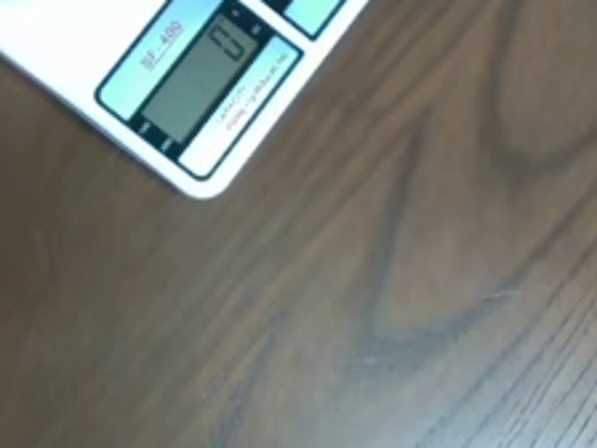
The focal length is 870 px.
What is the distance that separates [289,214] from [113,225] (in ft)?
0.235

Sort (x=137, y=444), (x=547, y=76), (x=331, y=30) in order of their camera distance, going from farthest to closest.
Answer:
(x=547, y=76)
(x=331, y=30)
(x=137, y=444)

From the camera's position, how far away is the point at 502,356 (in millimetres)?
359

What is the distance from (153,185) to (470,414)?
158mm

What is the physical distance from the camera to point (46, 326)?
13.18 inches

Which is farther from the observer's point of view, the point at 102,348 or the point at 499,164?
the point at 499,164

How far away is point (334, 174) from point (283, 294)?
2.13 inches

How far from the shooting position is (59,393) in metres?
0.331

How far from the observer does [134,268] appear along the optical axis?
0.344 meters

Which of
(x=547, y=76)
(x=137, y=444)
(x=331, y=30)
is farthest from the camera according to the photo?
(x=547, y=76)

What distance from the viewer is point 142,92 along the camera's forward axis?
336 millimetres

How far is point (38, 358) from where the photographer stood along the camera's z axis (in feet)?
1.090

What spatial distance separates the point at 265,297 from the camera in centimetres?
34.9

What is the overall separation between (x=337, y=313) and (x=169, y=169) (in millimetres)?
89

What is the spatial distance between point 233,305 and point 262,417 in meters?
0.046

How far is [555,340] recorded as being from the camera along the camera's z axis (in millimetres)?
364

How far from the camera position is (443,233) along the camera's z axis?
364 millimetres

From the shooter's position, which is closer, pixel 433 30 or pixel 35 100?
pixel 35 100

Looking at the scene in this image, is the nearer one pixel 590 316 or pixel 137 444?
pixel 137 444

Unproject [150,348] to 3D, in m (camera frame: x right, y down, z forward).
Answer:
(-0.059, 0.049, 0.339)

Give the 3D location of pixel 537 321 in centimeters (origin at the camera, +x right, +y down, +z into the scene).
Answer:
(9.6, 4.0, 36.4)

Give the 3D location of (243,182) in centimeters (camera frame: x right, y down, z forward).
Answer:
(-2.3, -1.7, 35.6)

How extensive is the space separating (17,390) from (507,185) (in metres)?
0.217
